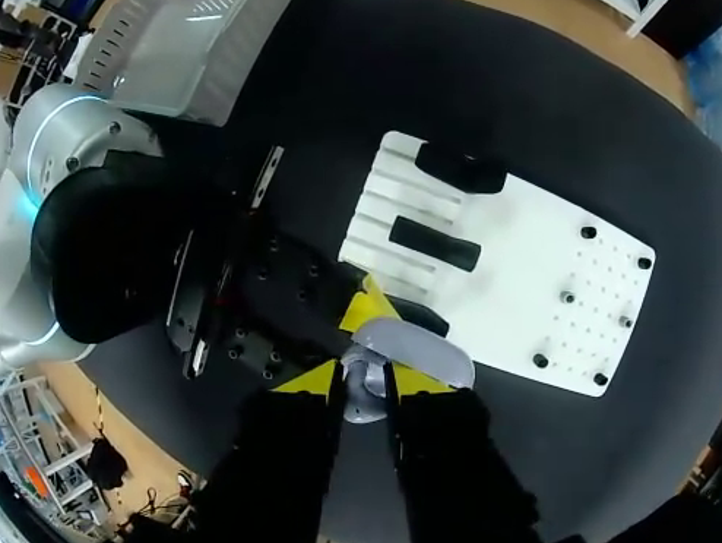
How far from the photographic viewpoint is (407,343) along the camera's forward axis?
106mm

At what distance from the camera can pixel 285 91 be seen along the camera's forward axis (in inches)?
10.26

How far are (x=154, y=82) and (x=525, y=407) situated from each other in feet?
1.931

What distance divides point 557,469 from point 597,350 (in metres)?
0.151

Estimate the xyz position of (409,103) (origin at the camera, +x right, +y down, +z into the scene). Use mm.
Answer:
(42, -149, 243)

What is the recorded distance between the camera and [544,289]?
0.754ft

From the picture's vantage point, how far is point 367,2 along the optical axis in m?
0.238

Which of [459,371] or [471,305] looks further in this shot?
[471,305]

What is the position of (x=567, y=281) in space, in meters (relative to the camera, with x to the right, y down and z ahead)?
(0.178, 0.012, 0.225)

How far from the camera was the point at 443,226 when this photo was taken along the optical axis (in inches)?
9.47

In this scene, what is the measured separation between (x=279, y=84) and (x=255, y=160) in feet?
0.640

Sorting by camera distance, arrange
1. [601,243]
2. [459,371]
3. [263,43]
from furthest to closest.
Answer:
1. [263,43]
2. [601,243]
3. [459,371]

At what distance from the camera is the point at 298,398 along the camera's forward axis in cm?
8.2

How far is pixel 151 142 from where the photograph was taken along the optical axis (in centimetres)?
14.7

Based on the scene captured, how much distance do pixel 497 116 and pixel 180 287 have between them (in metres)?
0.272

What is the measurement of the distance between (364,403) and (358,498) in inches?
11.01

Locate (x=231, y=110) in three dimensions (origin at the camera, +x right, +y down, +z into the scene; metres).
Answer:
(-0.138, -0.165, 0.271)

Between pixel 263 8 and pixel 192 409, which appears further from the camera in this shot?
pixel 192 409

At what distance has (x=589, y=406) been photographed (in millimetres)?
233

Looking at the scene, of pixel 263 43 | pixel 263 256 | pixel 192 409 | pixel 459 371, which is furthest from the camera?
pixel 192 409

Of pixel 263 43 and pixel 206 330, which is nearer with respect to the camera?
pixel 206 330

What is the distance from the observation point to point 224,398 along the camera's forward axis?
30.1cm

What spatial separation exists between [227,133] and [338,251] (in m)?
0.171
